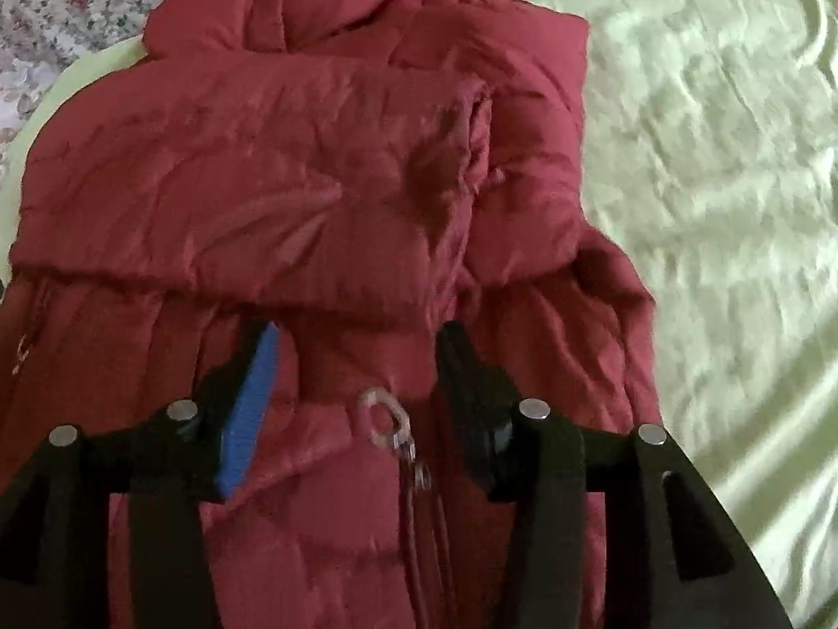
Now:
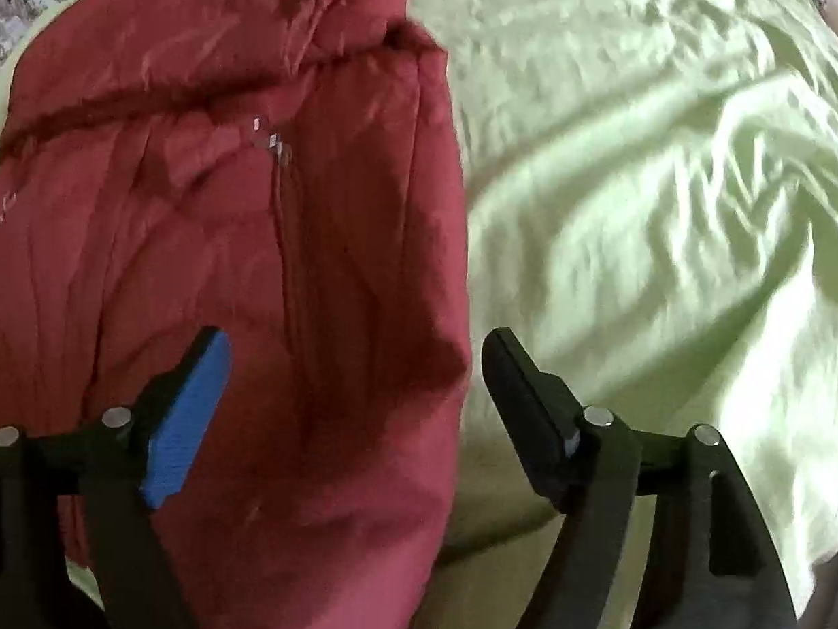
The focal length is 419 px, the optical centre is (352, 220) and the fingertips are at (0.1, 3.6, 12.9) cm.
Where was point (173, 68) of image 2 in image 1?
[235, 270]
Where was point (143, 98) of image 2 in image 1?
[191, 293]
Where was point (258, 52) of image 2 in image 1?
[378, 282]
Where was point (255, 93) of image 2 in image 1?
[368, 336]
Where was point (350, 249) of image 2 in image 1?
out of view
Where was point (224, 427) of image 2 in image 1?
out of view
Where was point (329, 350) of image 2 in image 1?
out of view
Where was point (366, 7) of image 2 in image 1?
[543, 203]
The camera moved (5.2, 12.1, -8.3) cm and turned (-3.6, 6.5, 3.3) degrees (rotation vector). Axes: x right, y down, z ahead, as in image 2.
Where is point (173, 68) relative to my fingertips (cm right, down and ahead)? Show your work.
In image 1: (235, 270)
Lens distortion: too large to triangulate
Depth by eye ~ 26.1 cm
Right of the camera ~ -12.5 cm
Down from the camera ~ -10.7 cm
From the fingertips = (right, down, depth) - fingertips = (-12.5, -10.7, 26.1) - (0.1, 3.6, 12.9) = (-12.6, -14.3, 13.2) cm
Between the fingers? no
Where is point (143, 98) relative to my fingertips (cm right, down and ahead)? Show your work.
In image 1: (191, 293)
Lens distortion: too large to triangulate
Depth by eye ~ 27.7 cm
Right of the camera ~ -15.6 cm
Down from the camera ~ -9.2 cm
From the fingertips = (right, down, depth) - fingertips = (-15.6, -9.2, 27.7) - (0.1, 3.6, 12.9) = (-15.7, -12.8, 14.8) cm
Between the fingers? no
